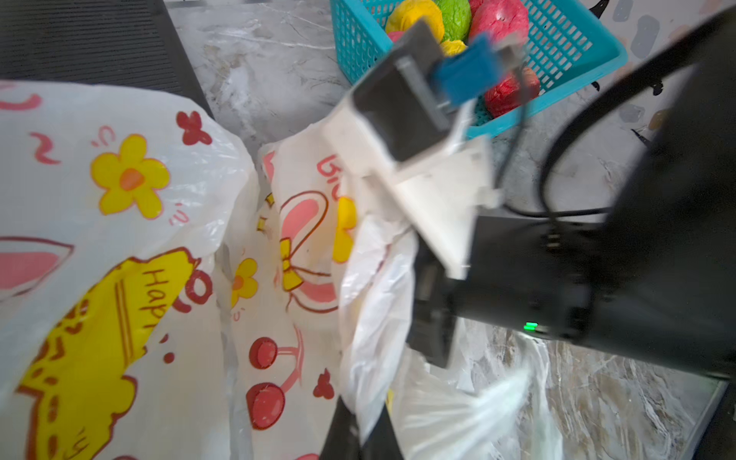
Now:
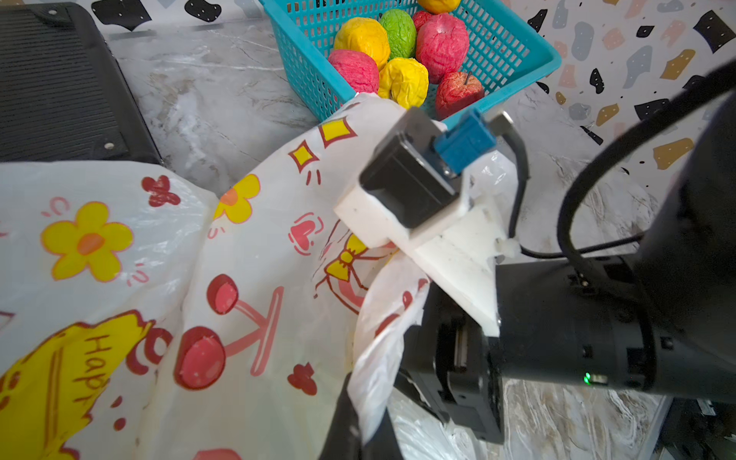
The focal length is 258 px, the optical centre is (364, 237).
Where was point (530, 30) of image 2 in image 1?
[594, 20]
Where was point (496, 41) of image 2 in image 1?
[556, 31]
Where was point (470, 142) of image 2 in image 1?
moved
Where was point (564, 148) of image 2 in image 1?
[614, 151]
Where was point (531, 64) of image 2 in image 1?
[592, 59]
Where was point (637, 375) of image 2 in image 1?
moved
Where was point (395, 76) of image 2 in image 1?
hidden
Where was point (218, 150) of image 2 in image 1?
[268, 127]
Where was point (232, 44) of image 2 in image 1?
[281, 19]
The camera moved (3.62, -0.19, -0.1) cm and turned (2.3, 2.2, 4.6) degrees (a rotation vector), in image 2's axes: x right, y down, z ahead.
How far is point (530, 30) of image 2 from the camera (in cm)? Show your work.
Same point in image 1: (594, 20)
Lens distortion: small, but non-square pixels can throw off triangulation
Depth by eye ≈ 37.3 cm
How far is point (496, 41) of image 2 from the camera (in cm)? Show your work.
Same point in image 1: (556, 31)
Lens distortion: small, but non-square pixels can throw off triangulation
Depth by eye ≈ 40.0 cm
